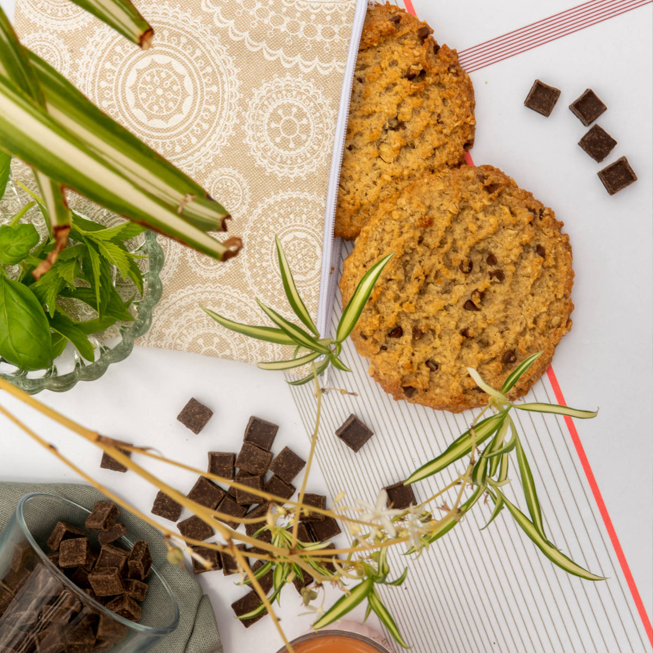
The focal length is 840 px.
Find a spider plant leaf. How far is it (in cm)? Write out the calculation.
Pixel: (548, 545)
Endpoints: (497, 490), (604, 579)
Span in the image = √((604 - 497)² + (579 - 490)²) = 139 px
Physical span ≈ 4.5 cm
Distance = focal length × physical span / span in the image = 840 × 4.5 / 139 = 27.2 cm
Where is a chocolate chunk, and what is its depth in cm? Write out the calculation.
Pixel: (353, 433)
Endpoints: (343, 422), (364, 443)
Span in the image = √((364 - 343)² + (443 - 422)²) = 30 px
Physical span ≈ 1.2 cm
Distance = focal length × physical span / span in the image = 840 × 1.2 / 30 = 33.6 cm
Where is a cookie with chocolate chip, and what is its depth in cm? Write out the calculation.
Pixel: (460, 287)
Endpoints: (411, 401), (509, 177)
Span in the image = √((509 - 411)² + (401 - 177)²) = 244 px
Physical span ≈ 9.2 cm
Distance = focal length × physical span / span in the image = 840 × 9.2 / 244 = 31.7 cm
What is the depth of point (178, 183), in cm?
18.1
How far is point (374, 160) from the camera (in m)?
0.324
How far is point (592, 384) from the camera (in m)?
0.332
